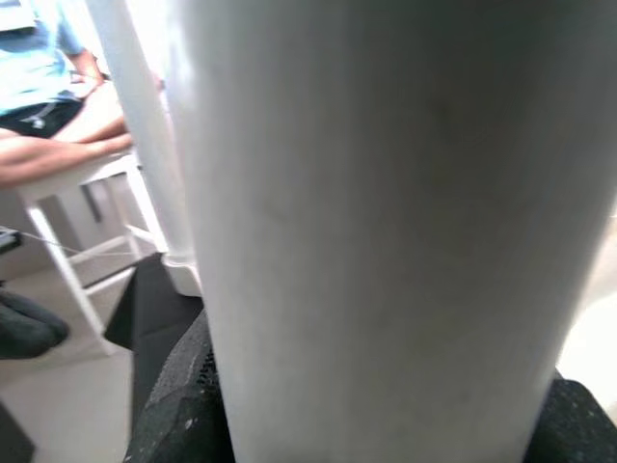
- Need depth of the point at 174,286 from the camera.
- 40.1 cm.
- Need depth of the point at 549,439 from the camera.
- 6.0 cm.
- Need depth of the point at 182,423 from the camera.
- 5.9 cm.
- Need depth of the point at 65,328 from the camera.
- 21.3 cm.
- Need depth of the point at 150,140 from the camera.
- 35.4 cm.
